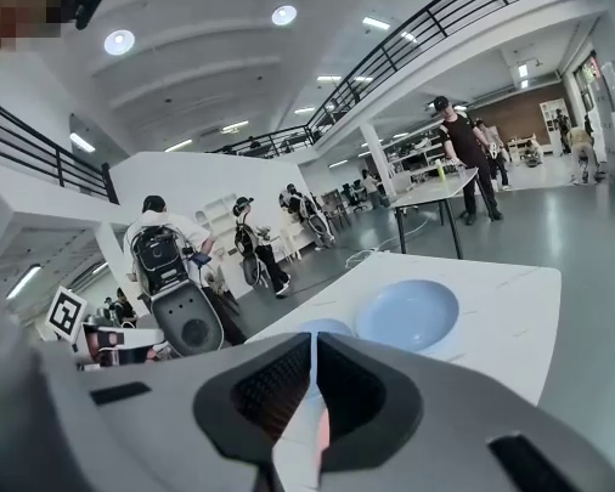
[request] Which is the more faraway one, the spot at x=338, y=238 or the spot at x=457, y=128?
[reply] That would be the spot at x=338, y=238.
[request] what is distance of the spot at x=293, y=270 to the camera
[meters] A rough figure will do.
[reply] Looks like 3.6 m.
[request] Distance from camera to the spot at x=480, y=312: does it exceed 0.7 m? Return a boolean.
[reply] false
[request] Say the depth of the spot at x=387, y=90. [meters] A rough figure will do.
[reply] The camera is 3.0 m from the spot at x=387, y=90.
